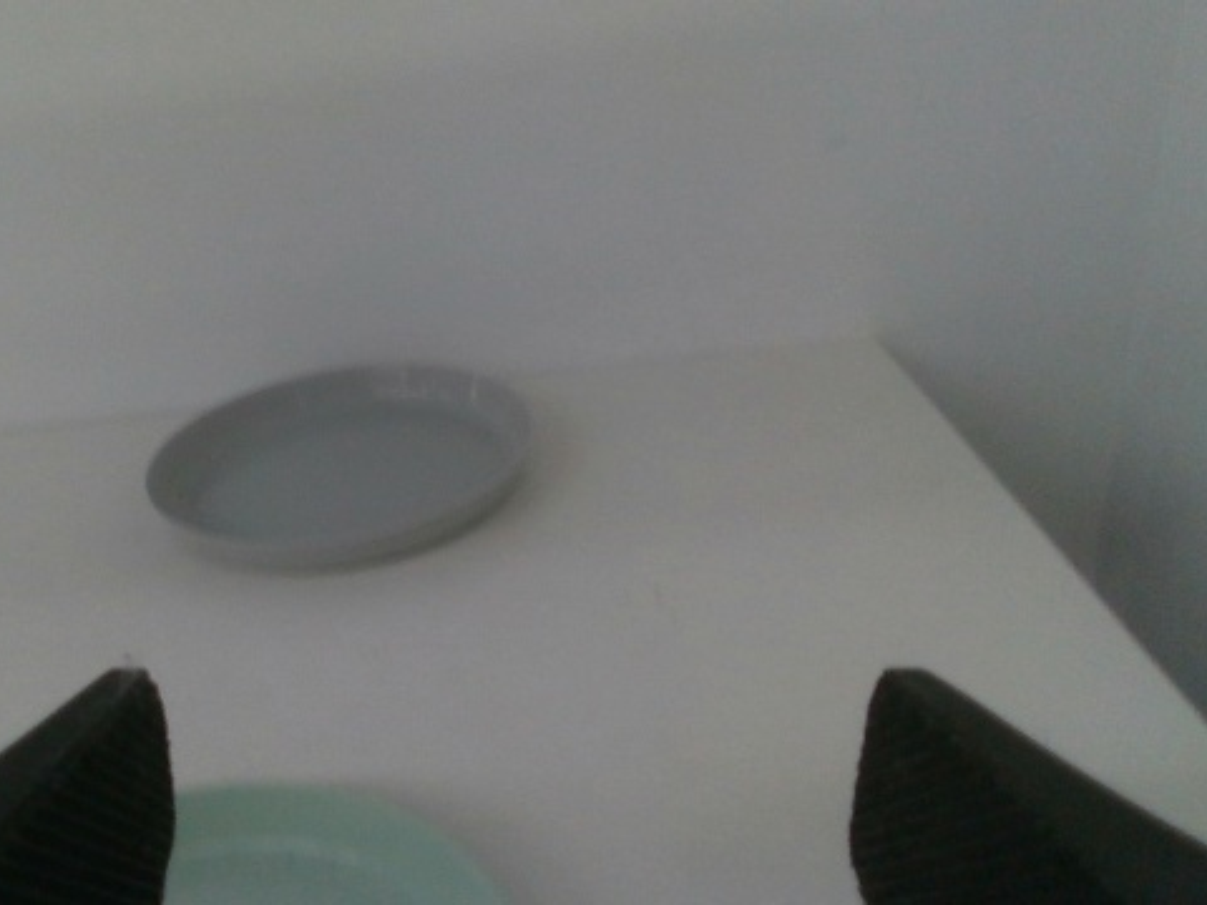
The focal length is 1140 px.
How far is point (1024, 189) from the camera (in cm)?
61.7
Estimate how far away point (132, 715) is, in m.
0.11
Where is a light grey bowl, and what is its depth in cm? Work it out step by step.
Position in the image: (355, 461)
Endpoints: (155, 504), (528, 429)
Apparent span = sqrt((528 - 155)**2 + (504 - 429)**2) = 380 px
Real span ~ 18.1 cm
Depth = focal length * real span / apparent span = 1140 * 18.1 / 380 = 54.3 cm
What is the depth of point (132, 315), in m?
0.64
